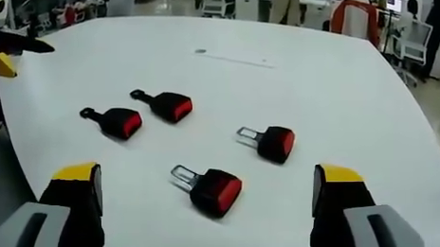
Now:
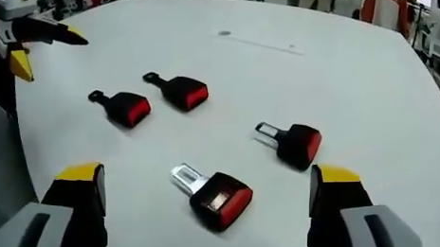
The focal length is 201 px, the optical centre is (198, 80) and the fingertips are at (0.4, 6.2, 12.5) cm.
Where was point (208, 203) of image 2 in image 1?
[206, 192]
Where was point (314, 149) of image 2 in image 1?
[289, 145]
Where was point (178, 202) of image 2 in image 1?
[178, 197]
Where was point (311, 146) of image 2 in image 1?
[286, 143]
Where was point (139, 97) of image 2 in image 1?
[131, 112]
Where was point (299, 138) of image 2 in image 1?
[275, 138]
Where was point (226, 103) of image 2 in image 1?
[208, 114]
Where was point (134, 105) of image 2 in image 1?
[127, 118]
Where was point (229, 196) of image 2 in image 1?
[224, 185]
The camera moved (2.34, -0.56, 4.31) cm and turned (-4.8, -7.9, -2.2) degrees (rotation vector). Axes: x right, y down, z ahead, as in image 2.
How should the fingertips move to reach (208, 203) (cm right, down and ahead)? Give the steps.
Match in image 1: (206, 192)
Lens distortion: too large to triangulate
Estimated depth ≈ 16.4 cm
Right of the camera ≈ 0.9 cm
Down from the camera ≈ 11.6 cm
Offset = (right, down, depth) − fingertips = (0.9, 11.6, 16.4) − (0.4, 6.2, 12.5) = (0.5, 5.4, 3.9) cm
If I closed now, would that point be between the fingertips? no
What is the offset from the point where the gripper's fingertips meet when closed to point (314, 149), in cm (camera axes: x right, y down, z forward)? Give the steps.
Match in image 1: (289, 145)
Lens distortion: too large to triangulate
Estimated depth ≈ 20.7 cm
Right of the camera ≈ 14.3 cm
Down from the camera ≈ 8.4 cm
Offset = (right, down, depth) − fingertips = (14.3, 8.4, 20.7) − (0.4, 6.2, 12.5) = (13.9, 2.2, 8.2) cm
If I closed now, would that point be between the fingertips? no
